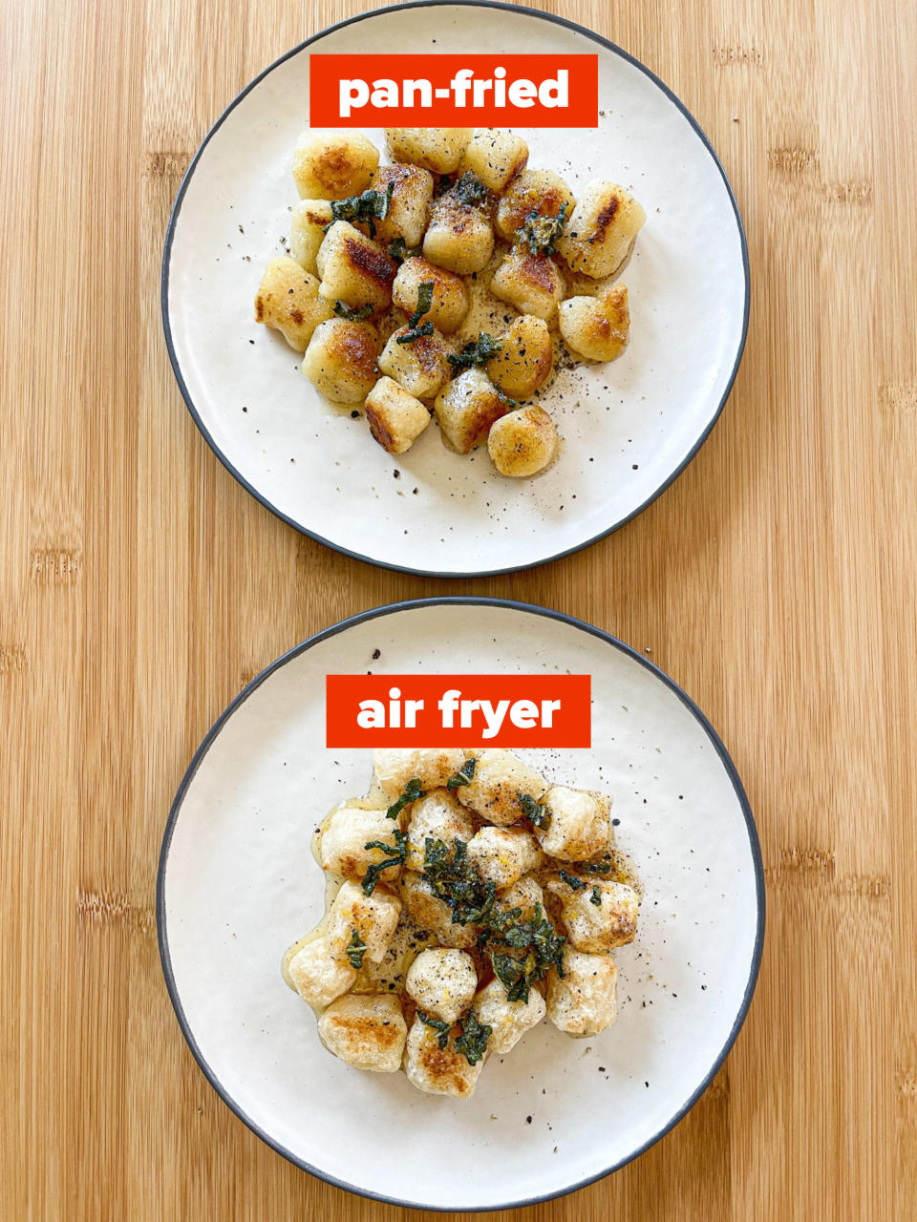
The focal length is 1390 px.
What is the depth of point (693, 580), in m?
0.53
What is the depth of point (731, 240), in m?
0.51
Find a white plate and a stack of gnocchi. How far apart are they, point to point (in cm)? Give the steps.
White plate: pixel (548, 1073), depth: about 49.6 cm
Stack of gnocchi: pixel (449, 284), depth: about 50.0 cm
Gap across the image: about 28.4 cm
Depth gap = 50.0 - 49.6 = 0.4 cm
Total distance = sqrt(gap across the image^2 + depth gap^2) = sqrt(28.4^2 + 0.4^2) = 28.4 cm
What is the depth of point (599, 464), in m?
0.51
